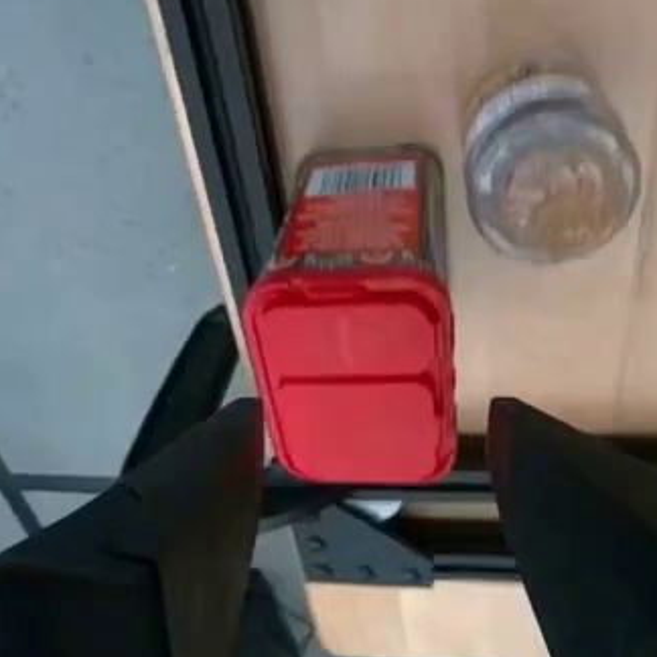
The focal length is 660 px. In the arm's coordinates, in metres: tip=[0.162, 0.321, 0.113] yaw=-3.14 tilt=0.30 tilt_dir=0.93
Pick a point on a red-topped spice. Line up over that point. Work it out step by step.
Red-topped spice: pixel (351, 321)
Going straight down, the gripper lands at: (404, 308)
Gap right in the image ≈ -0.011 m
Gap up in the image ≈ -0.004 m
Image right, in the arm's axes = (cos(yaw), sin(yaw)) = (cos(-3.14), sin(-3.14)) = (-1.000, -0.002)
Image up, in the arm's axes = (-sin(yaw), cos(yaw)) = (0.002, -1.000)
Move = gap right × image right + gap up × image up = -0.011 × (-1.000, -0.002) + (-0.004) × (0.002, -1.000) = (0.011, 0.004) m
Goal = tip + move = (0.162, 0.321) + (0.011, 0.004) = (0.173, 0.325) m
Length of the move = √(0.011² + 0.004²) = 0.012 m
Lined up to begin with (within 0.02 m)? 0.012 < 0.02, so yes
